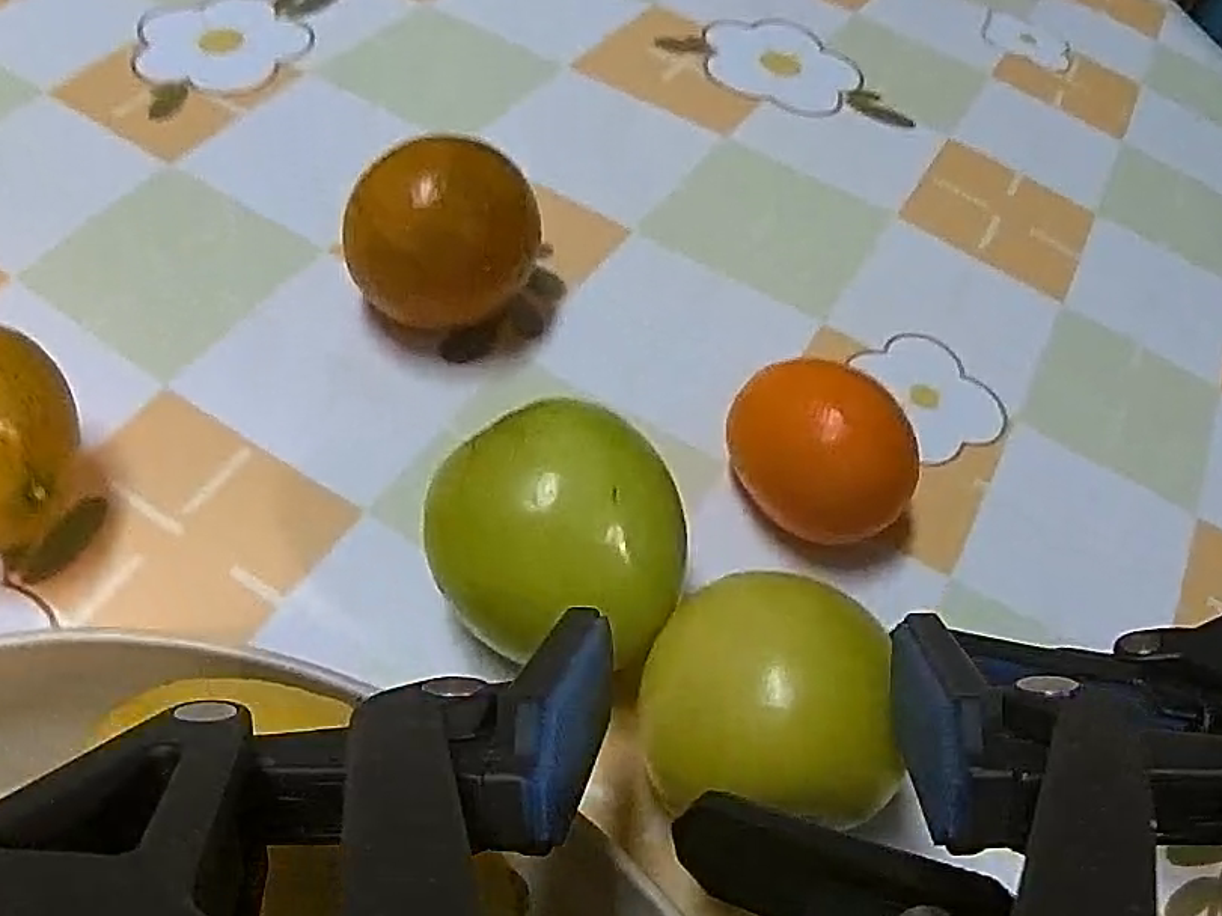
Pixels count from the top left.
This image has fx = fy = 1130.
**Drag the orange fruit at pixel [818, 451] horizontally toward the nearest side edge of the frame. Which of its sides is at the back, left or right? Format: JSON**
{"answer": "left"}

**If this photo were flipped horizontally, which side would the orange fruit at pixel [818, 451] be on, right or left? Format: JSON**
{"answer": "left"}

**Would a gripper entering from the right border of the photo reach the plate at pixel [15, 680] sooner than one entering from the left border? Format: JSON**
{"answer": "no"}

